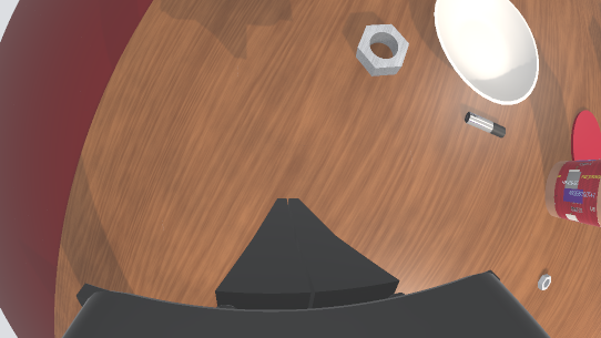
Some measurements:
In the tool frame, what's the up-or-down component of the offset to pixel (220, 217) from the tool axis? 7 centimetres down
In the tool frame, what's the up-or-down component of the offset to the bowl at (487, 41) from the tool axis? 10 centimetres up
In the tool frame, what's the up-or-down component of the offset to the battery from the tool axis? 3 centimetres up
